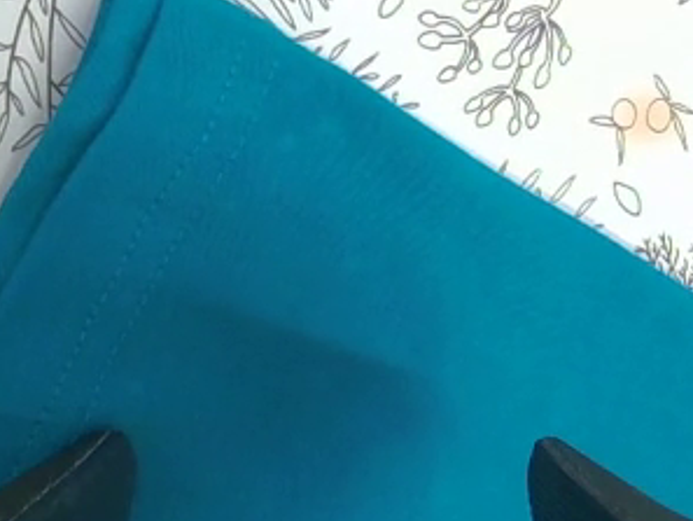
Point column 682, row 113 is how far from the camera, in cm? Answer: 19.1 cm
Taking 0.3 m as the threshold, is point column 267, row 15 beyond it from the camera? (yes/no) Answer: no
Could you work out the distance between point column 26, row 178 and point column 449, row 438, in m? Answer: 0.090 m
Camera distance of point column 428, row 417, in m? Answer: 0.171 m
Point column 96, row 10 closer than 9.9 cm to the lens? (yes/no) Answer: no
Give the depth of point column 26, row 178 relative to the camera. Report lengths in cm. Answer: 13.7 cm
